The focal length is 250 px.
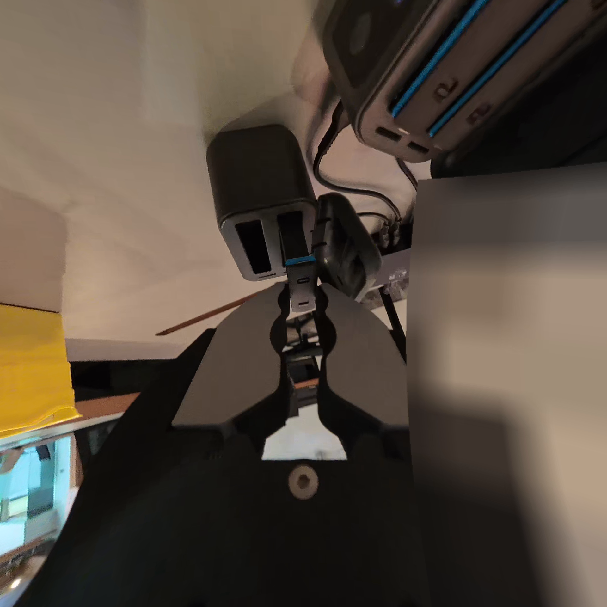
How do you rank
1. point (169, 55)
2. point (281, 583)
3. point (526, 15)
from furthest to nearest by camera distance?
1. point (169, 55)
2. point (526, 15)
3. point (281, 583)

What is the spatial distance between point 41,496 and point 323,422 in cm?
670.8

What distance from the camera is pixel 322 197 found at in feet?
0.39

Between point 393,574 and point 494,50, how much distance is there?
0.12 metres

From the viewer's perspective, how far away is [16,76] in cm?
8.9

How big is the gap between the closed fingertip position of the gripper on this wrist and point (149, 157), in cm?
10.2

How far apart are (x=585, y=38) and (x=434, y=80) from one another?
0.05 metres

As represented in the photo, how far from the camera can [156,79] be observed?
10.0cm

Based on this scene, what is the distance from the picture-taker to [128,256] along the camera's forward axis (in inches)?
7.76

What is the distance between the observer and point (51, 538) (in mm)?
4193

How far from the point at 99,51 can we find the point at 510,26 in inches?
4.96

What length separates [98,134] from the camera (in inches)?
4.44

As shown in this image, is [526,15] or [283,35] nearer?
[526,15]

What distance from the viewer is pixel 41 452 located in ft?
12.95

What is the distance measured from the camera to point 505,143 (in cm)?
9.6

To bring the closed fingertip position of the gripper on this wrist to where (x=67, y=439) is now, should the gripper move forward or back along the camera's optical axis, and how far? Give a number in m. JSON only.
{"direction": "forward", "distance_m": 3.956}

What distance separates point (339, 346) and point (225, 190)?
88 mm

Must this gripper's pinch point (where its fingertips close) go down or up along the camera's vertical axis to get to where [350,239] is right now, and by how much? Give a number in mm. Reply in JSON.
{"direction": "up", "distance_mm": 19}

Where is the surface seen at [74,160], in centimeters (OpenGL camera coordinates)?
(-10.8, 6.8, -12.1)

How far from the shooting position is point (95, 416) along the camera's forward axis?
42.9 centimetres

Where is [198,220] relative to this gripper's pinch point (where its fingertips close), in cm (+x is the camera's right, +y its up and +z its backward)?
(-7.4, 4.9, -3.5)

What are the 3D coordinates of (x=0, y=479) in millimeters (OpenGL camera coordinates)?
(-4858, -2819, -4087)

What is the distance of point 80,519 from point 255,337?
5.7 cm

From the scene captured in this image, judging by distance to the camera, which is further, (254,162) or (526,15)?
(254,162)

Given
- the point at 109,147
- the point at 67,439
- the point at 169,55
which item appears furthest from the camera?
the point at 67,439

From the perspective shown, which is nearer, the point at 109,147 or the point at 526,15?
the point at 526,15

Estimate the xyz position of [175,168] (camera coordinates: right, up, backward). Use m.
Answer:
(-0.069, 0.072, -0.137)
